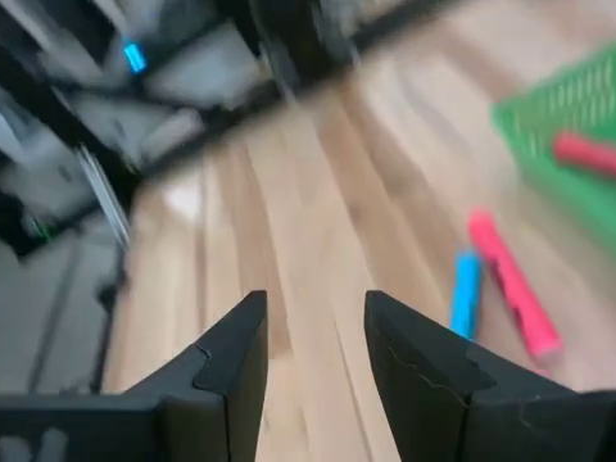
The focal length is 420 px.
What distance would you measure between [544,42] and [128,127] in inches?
25.06

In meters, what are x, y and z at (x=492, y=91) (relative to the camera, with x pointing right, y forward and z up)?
(0.189, 0.443, 0.143)

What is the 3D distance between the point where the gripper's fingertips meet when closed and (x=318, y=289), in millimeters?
280

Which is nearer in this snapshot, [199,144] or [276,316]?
[276,316]

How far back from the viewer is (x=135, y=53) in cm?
99.7

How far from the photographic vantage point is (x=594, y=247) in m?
0.30

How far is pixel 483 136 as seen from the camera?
0.41m

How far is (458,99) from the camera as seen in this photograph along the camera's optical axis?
0.46 m

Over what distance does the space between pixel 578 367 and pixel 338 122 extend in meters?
0.38

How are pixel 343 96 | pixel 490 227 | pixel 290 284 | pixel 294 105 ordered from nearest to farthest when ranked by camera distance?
pixel 490 227, pixel 290 284, pixel 343 96, pixel 294 105

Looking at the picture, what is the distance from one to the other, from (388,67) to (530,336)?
1.354 ft

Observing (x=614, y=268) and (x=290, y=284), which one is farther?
(x=290, y=284)

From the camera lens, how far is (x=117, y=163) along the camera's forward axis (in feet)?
2.14

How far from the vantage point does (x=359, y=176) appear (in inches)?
17.98

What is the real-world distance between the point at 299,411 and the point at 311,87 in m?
0.46

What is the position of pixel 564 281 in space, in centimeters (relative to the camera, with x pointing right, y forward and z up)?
(17.3, 29.5, -3.4)

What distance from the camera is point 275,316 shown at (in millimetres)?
391

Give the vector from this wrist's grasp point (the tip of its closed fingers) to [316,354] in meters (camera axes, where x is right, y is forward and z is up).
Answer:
(0.004, 0.237, -0.083)

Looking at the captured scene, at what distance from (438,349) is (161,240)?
1.786 ft

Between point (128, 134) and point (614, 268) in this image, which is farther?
point (128, 134)

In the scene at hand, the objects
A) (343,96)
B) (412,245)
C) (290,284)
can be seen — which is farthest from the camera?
(343,96)

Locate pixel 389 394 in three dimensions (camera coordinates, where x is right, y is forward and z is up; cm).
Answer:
(1.7, 9.0, -3.5)

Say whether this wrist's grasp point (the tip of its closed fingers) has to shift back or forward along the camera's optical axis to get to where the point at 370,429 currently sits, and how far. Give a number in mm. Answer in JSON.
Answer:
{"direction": "forward", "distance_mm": 182}

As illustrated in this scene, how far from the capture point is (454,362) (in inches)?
2.72

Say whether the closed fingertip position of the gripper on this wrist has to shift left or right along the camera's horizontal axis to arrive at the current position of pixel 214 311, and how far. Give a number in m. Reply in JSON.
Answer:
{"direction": "left", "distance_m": 0.100}

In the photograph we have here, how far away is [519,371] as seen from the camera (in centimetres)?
6.6

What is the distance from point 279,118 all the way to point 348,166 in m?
0.19
